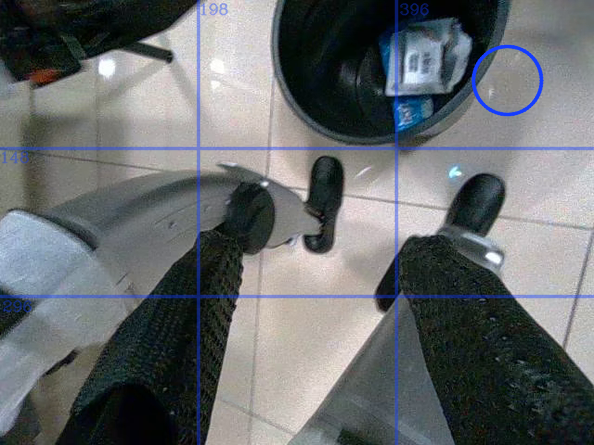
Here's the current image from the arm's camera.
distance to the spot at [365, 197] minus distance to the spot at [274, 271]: -4.3 inches
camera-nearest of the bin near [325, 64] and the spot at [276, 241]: the spot at [276, 241]
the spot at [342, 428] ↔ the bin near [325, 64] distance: 21.9 inches
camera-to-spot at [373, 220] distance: 26.4 inches
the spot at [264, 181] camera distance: 17.7 inches
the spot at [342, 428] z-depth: 4.9 inches
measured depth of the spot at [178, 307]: 2.7 inches
